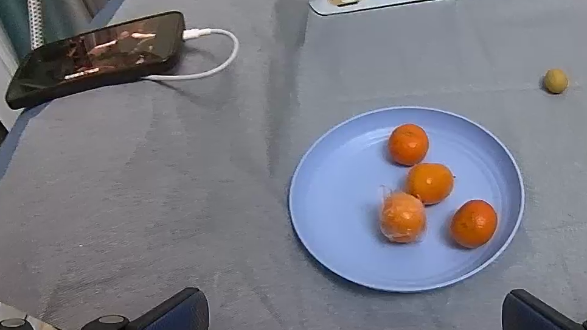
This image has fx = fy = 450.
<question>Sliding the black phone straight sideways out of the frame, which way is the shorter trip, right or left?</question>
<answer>left</answer>
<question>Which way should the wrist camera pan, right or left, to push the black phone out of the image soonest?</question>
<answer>right</answer>
